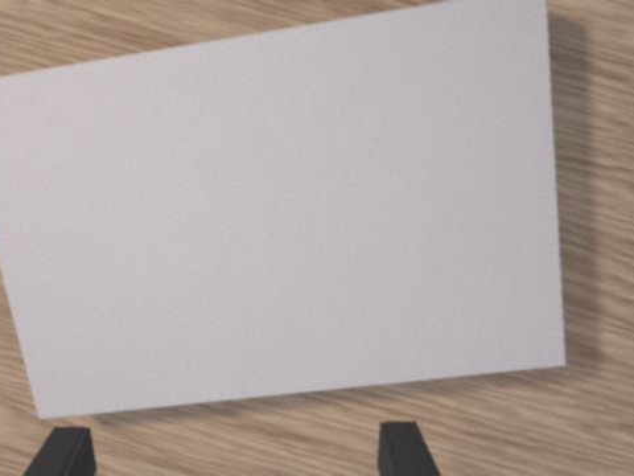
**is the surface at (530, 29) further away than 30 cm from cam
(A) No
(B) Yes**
(A) No

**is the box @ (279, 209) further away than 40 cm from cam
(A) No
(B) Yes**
(A) No

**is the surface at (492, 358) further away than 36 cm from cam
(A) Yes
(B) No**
(B) No

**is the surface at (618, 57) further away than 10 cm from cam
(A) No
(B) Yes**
(B) Yes

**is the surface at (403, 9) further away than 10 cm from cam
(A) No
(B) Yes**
(B) Yes

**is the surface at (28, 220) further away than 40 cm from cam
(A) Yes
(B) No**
(B) No

